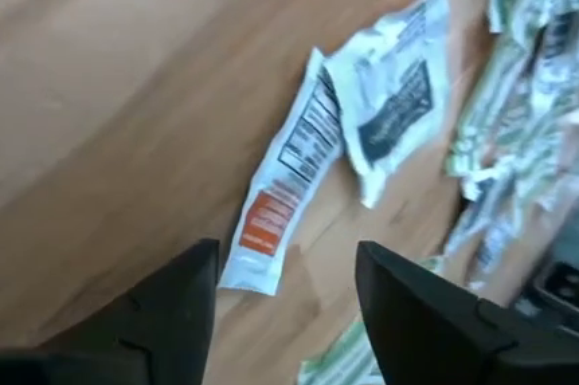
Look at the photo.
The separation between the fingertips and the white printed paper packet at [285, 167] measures 31 millimeters.
